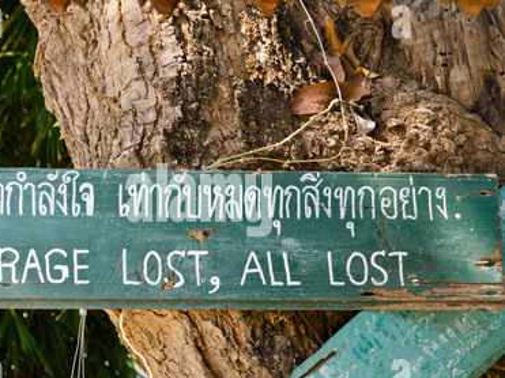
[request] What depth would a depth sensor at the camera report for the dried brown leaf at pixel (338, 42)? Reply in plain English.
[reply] 1.30 m.
